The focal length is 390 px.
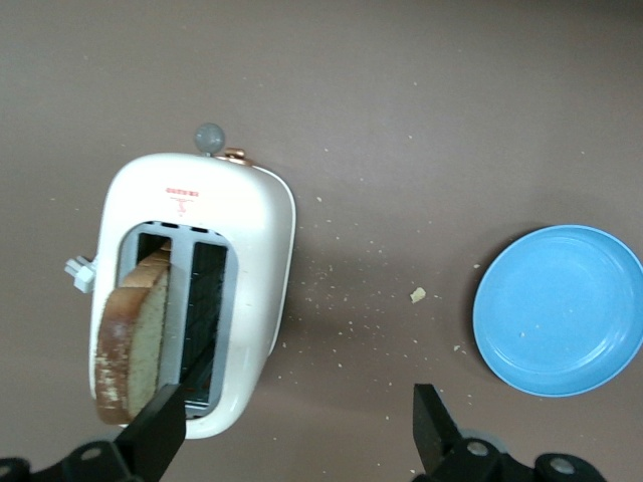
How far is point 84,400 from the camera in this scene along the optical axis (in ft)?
1.552

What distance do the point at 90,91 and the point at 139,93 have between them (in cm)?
5.3

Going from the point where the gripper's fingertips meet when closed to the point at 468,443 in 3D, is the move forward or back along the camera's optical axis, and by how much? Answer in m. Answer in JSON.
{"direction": "back", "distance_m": 0.058}

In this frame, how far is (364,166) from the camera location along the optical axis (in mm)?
434

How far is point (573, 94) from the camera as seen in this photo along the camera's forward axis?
423 millimetres

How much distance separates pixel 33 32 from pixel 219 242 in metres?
0.352

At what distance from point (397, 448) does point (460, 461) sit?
43.2 centimetres

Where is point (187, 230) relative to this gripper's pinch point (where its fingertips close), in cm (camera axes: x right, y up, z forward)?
(-9.0, 7.3, 12.0)

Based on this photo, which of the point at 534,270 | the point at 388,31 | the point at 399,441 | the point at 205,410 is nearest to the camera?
the point at 205,410

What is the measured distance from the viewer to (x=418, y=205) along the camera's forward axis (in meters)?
0.440

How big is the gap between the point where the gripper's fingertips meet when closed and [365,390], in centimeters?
33.0

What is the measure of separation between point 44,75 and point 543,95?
54.6 centimetres

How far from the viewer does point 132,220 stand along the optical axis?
27.9 centimetres

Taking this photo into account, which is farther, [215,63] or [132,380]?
[215,63]

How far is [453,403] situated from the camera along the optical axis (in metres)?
0.471

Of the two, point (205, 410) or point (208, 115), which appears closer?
point (205, 410)

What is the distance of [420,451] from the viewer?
5.40 inches

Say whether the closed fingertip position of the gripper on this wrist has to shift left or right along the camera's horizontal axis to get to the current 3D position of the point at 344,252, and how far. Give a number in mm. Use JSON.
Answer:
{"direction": "right", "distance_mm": 32}

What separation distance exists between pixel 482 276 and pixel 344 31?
31.4 cm

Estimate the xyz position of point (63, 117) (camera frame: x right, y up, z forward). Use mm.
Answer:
(-290, 142, 428)

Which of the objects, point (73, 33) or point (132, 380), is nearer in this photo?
point (132, 380)

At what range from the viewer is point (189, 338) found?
31.0 centimetres

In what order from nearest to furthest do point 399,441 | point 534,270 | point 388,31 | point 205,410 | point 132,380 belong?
point 132,380 < point 205,410 < point 388,31 < point 534,270 < point 399,441

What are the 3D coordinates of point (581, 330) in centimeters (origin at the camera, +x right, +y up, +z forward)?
(30.0, -10.0, 45.2)

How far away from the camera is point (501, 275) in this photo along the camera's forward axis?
17.36 inches

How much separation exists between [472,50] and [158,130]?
1.164 feet

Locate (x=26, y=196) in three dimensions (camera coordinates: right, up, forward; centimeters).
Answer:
(-34.0, 5.6, 44.0)
